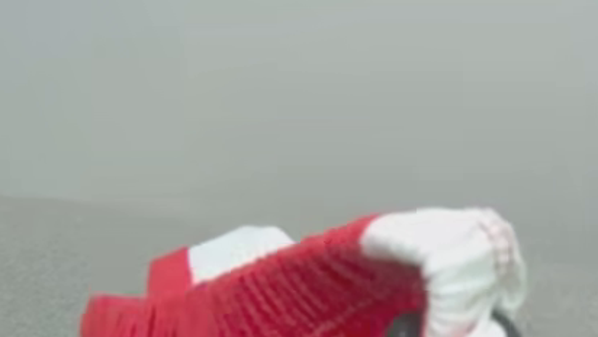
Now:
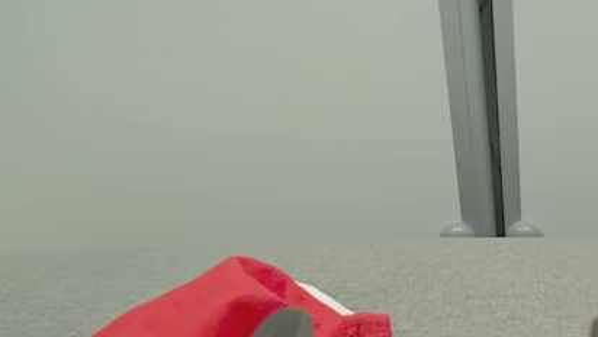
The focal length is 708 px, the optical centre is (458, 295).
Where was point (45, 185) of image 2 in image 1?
[213, 115]
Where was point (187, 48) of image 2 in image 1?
out of view
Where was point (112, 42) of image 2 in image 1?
out of view
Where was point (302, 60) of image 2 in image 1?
out of view
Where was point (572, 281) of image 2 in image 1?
out of view
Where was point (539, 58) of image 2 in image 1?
out of view
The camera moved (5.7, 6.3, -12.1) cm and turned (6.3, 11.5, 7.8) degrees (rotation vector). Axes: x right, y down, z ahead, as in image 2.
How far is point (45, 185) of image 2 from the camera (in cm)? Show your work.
Match in image 1: (213, 115)
Lens distortion: small
Corrected for the turn = (213, 115) rotated by (-6.3, -11.5, -7.8) degrees = (27, 230)
Disparity in y = 230 - 185 = 45 px
Pixels from centre = 230 - 295 = -65 px
Depth = (focal length * move down - pixels from centre * move ahead) / disparity = (708 * 6.3 - (-65) * (-12.1)) / 45 = (4460.4 - 786.5) / 45 = 3673.9 / 45 = 81.6 cm
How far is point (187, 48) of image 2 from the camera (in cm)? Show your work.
Match in image 1: out of view, so can't triangulate
Depth: about 69.4 cm
